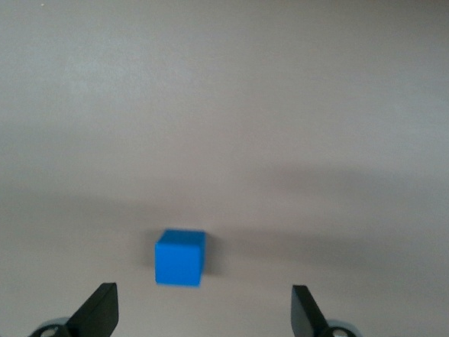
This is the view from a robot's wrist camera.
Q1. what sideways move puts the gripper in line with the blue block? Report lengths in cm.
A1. I'd say 3.8 centimetres to the left.

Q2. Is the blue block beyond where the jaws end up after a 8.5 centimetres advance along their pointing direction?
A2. Yes

